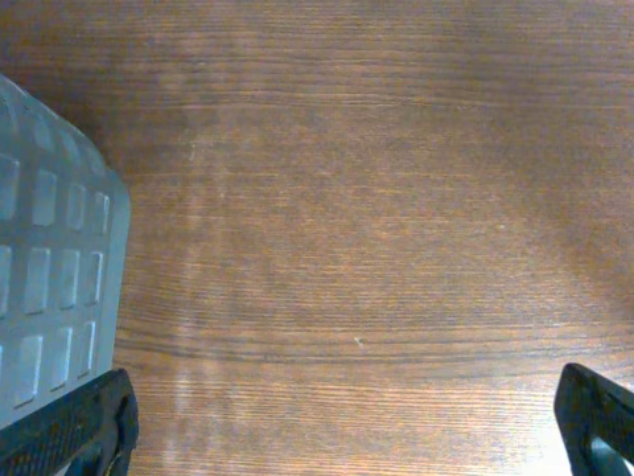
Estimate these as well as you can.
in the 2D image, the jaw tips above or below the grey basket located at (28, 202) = below
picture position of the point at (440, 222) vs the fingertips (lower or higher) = higher
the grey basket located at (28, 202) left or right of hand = left
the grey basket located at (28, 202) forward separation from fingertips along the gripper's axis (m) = 0.088
